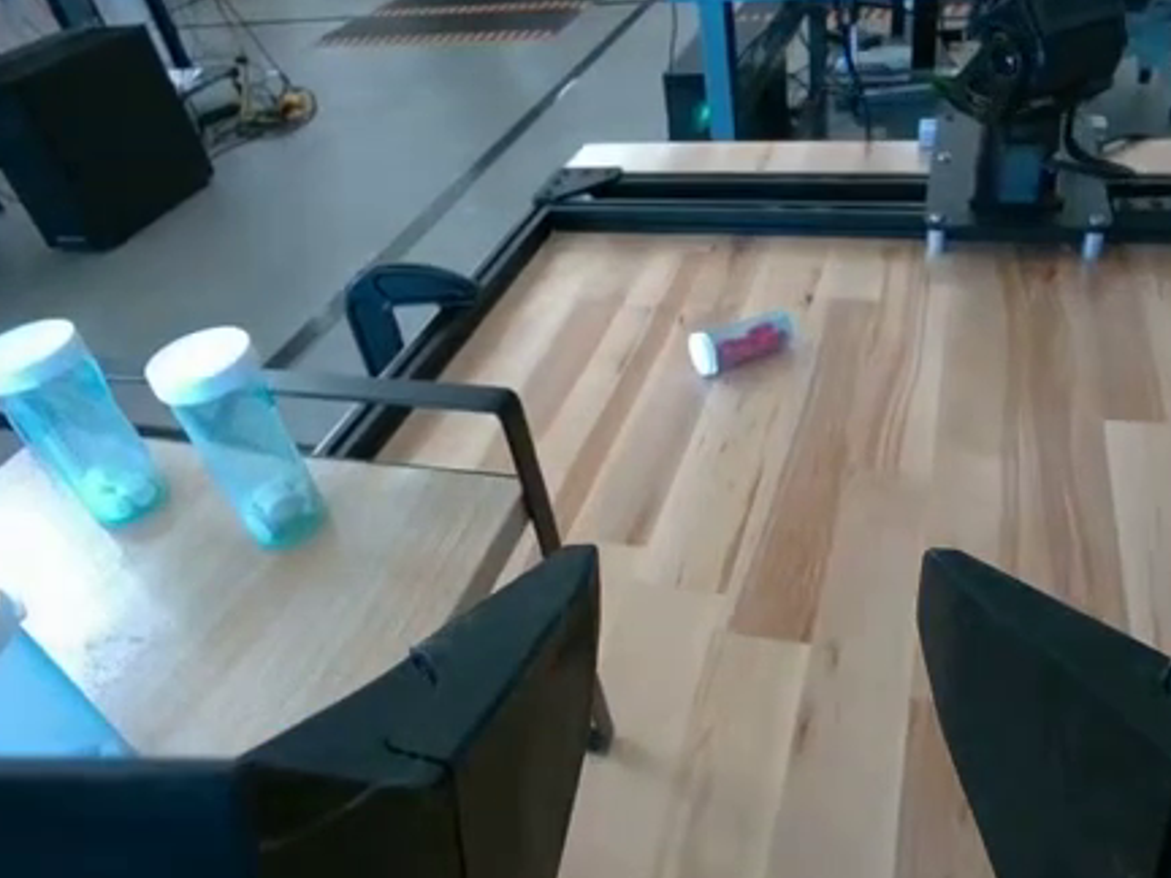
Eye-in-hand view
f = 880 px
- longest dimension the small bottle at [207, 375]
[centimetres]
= 6.6
